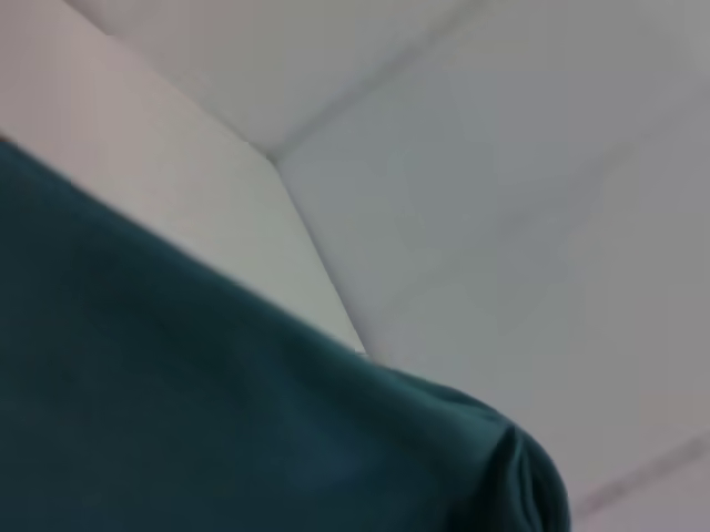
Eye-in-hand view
The camera is separated from pixel (x=81, y=136) by 651 mm.
The camera is separated from pixel (x=166, y=57) by 932 mm.
The camera is separated from pixel (x=392, y=24) by 1068 mm.
The camera is separated from pixel (x=466, y=146) by 1055 mm.
The camera is separated from pixel (x=652, y=252) by 879 mm.
The camera is separated from pixel (x=640, y=324) by 856 mm.
